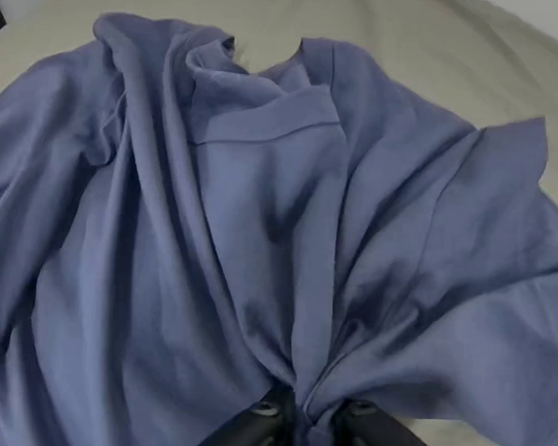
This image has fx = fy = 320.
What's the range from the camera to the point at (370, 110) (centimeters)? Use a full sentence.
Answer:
The estimated depth of the point at (370, 110) from the camera is 16.4cm.
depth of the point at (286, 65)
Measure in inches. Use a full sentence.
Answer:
From the lens, the point at (286, 65) is about 7.3in away.
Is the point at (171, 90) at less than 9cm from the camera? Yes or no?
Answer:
No.
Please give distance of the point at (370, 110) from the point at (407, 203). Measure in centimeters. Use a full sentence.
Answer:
Between the point at (370, 110) and the point at (407, 203), the distance is 6.0cm.
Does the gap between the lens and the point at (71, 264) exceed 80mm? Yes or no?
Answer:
Yes.
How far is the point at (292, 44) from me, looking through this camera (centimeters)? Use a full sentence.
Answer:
Seen from the camera, the point at (292, 44) lies at a depth of 21.3cm.
